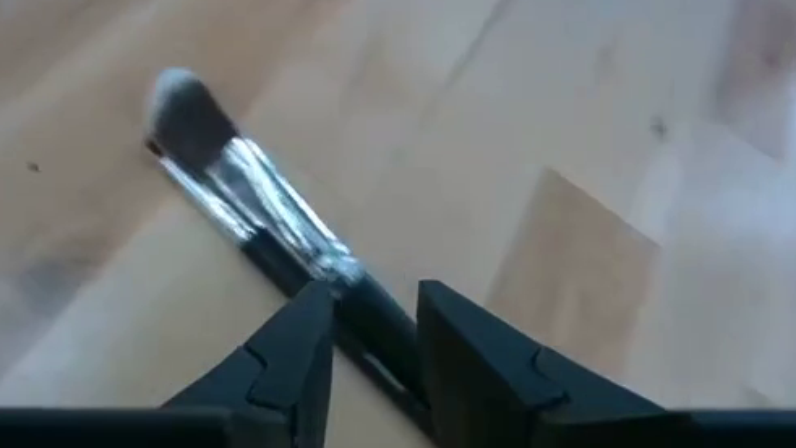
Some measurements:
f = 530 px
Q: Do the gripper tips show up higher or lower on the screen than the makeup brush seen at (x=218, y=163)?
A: Lower.
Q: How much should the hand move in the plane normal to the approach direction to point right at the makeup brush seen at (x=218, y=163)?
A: Left 1.6 in and up 0.8 in.
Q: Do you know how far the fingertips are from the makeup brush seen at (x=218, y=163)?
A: Approximately 2.4 in.
